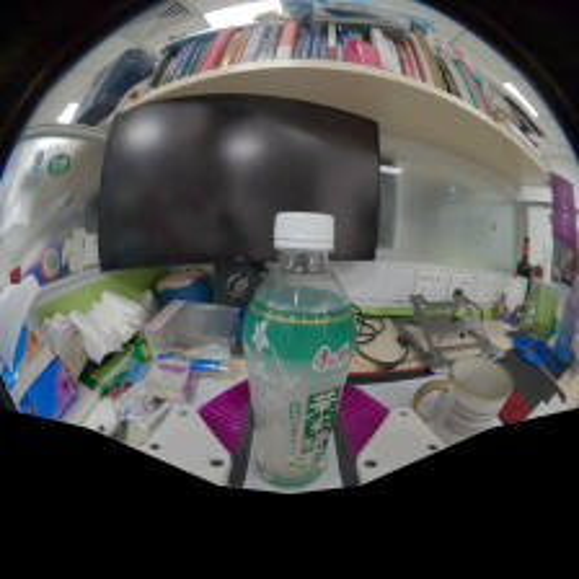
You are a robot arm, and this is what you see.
Query: please estimate depth for the point at column 350, row 350
Measure in metres.
Result: 0.099 m
Query: I want the one farther from the camera, the point at column 440, row 169 or the point at column 197, row 120.
Result: the point at column 440, row 169
Query: Camera-to-point at column 153, row 301 range? Measure in metres.
Result: 0.430 m
Query: The point at column 347, row 246 is how far from the camera? Measure in metres.
Result: 0.430 m
Query: Guess how far the point at column 285, row 148 is from the lens. Measure in metres.
Result: 0.343 m
Query: Kindly provide the distance between the point at column 347, row 246 and the point at column 285, row 148. Measure in metres.
Result: 0.221 m
Query: Tell me the distance between the camera and the point at column 391, row 156. Measure in metres.
Result: 0.447 m
